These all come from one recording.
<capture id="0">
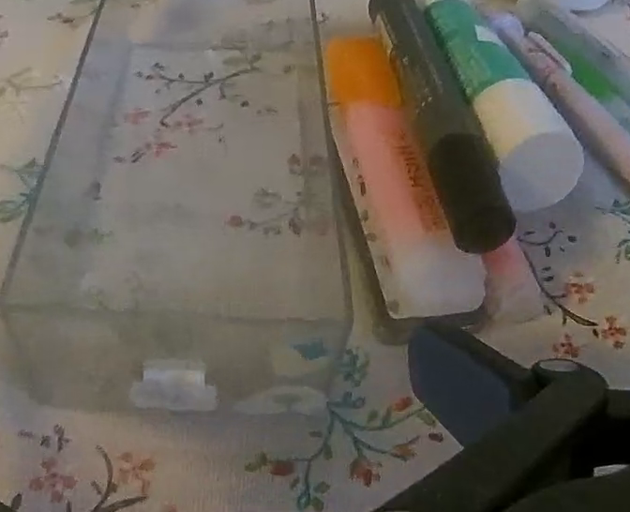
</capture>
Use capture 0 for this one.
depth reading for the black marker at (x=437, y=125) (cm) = 20.1
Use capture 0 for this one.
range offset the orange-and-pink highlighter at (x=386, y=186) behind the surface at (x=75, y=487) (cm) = 5.1
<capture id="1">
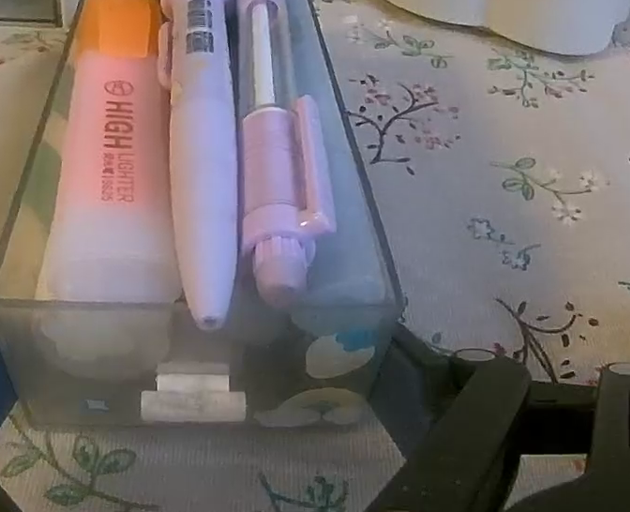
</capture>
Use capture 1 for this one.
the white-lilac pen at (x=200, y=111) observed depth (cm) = 13.2
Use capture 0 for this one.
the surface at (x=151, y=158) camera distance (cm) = 22.4
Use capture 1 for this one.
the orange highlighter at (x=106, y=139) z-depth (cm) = 13.5
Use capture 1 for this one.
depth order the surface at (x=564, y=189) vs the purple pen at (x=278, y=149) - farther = surface at (x=564, y=189)
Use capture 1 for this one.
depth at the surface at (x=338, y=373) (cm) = 12.5
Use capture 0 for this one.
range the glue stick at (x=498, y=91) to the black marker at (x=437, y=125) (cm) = 2.5
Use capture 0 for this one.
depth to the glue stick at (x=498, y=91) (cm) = 20.6
